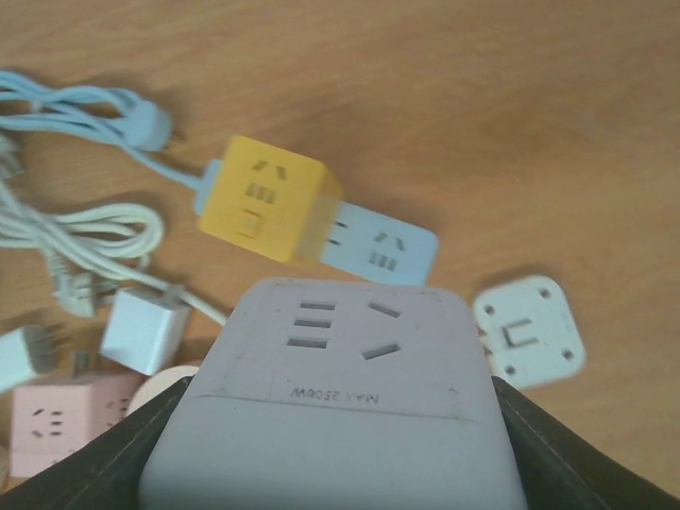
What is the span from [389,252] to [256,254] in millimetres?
105

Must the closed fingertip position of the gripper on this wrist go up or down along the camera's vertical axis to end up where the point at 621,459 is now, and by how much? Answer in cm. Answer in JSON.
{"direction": "down", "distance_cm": 9.6}

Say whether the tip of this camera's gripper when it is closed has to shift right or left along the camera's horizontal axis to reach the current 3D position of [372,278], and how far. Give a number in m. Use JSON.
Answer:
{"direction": "right", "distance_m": 0.022}

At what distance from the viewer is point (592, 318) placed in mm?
271

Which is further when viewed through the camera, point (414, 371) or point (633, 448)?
point (633, 448)

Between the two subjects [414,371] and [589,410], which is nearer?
[414,371]

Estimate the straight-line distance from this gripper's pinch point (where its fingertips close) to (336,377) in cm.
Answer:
2.3

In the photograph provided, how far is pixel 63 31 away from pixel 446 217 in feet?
1.244

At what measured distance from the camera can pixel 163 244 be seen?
0.333 metres

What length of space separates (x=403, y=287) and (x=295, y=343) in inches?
1.34

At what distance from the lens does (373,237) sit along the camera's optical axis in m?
0.276

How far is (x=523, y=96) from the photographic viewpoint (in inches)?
11.59

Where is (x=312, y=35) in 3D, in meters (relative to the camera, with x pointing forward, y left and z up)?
(0.329, 0.019, 0.172)

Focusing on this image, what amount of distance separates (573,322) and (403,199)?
0.447ft

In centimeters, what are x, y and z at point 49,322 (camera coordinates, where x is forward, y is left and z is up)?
(34.4, 24.0, -5.9)

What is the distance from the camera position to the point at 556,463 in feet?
0.189

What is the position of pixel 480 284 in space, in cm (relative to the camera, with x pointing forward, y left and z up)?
(28.6, -9.9, -2.2)

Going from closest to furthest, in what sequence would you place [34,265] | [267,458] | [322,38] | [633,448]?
[267,458] < [633,448] < [322,38] < [34,265]

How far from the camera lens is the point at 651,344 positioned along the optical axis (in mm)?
263

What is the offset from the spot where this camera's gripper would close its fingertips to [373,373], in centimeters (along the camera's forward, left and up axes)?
(-1.9, -0.6, 1.2)

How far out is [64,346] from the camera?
33.9 centimetres

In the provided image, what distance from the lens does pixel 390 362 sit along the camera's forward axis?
0.079 metres

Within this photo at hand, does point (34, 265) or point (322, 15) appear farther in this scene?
point (34, 265)

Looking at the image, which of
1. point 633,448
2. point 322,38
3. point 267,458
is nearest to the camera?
point 267,458

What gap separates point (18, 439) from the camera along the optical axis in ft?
0.892

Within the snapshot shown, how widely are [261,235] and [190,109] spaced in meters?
0.177

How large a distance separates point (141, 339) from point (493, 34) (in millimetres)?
337
